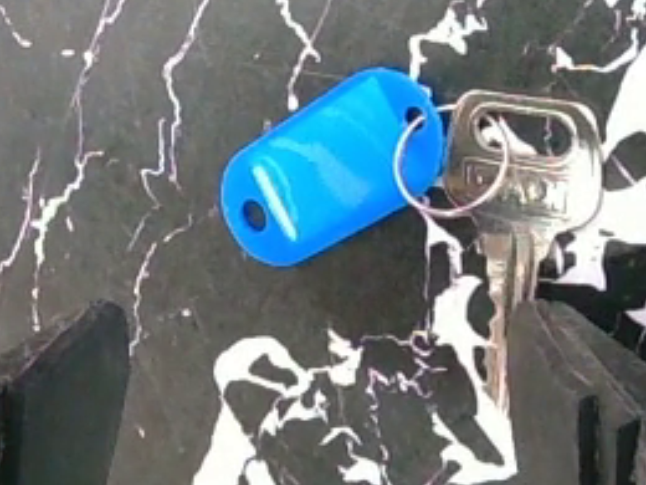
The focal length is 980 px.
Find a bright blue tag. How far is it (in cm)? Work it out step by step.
Position in the image: (314, 182)
Opposite edges: (298, 112), (368, 224)
Apparent size = √((368 - 298)² + (224 - 112)²) = 132 px
Physical size ≈ 2.1 cm
Distance = focal length × physical size / apparent size = 980 × 2.1 / 132 = 15.6 cm
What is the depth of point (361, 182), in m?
0.16
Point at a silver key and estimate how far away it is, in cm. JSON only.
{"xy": [547, 195], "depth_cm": 14.7}
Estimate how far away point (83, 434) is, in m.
0.12
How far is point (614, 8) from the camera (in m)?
0.14
